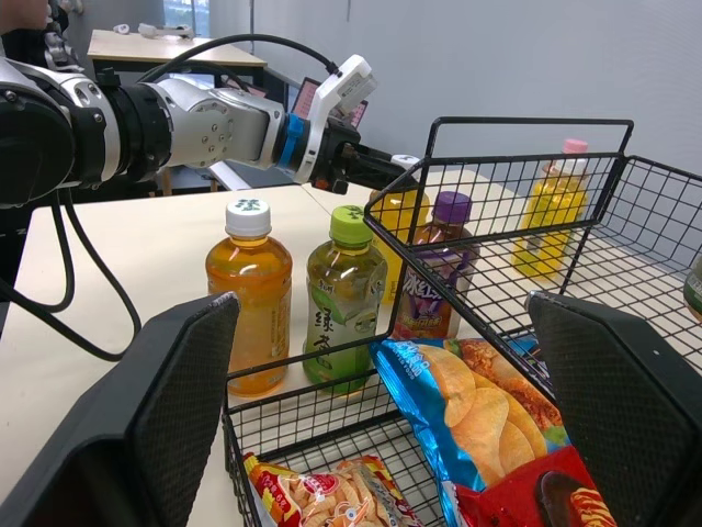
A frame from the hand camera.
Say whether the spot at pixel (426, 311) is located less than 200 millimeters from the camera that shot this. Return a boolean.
False

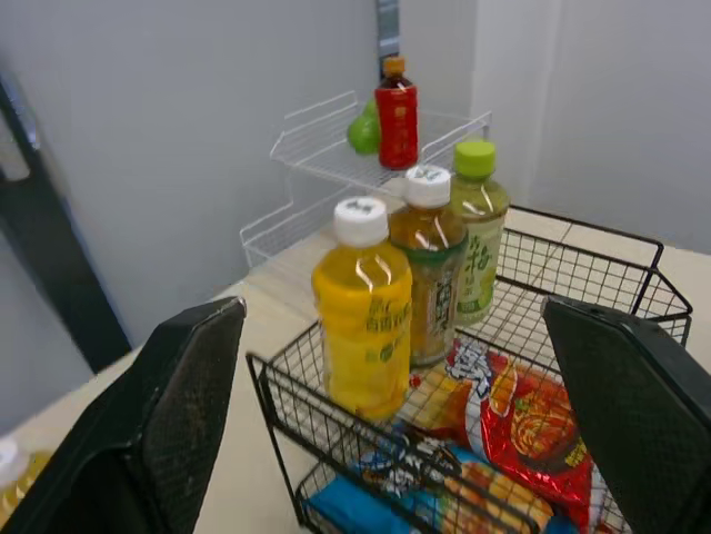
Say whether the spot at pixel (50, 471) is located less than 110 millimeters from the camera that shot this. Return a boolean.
True

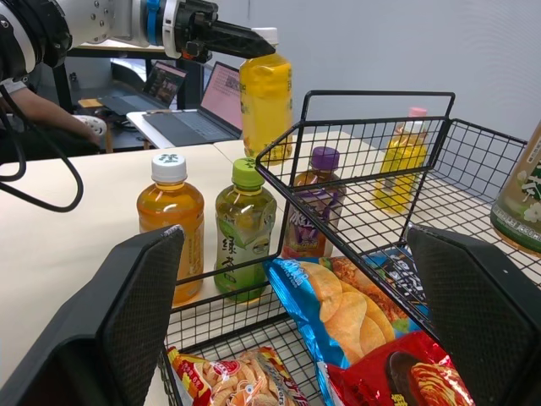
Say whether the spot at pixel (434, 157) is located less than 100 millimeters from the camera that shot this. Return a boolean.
False

